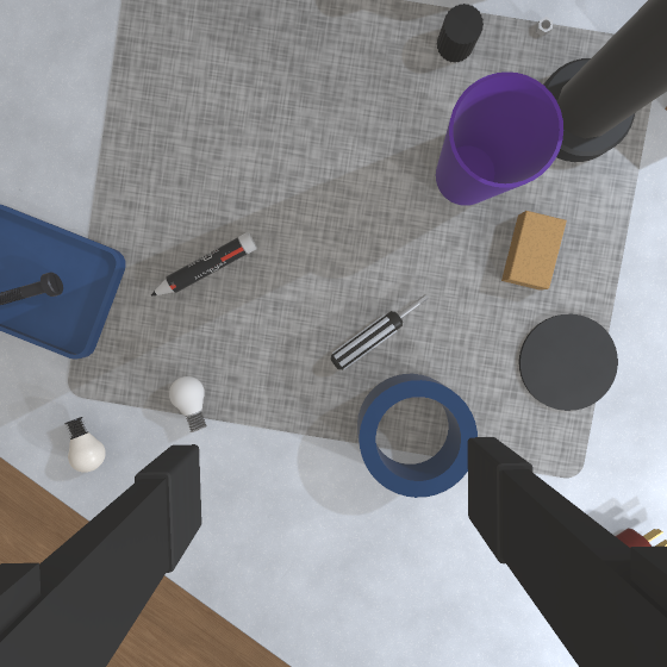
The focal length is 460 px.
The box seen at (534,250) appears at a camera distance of 43.3 cm.
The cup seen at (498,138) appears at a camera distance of 41.8 cm.
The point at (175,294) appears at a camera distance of 46.0 cm.
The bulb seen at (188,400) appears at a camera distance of 43.3 cm.
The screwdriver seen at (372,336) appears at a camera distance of 44.0 cm.
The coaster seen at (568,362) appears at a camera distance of 45.4 cm.
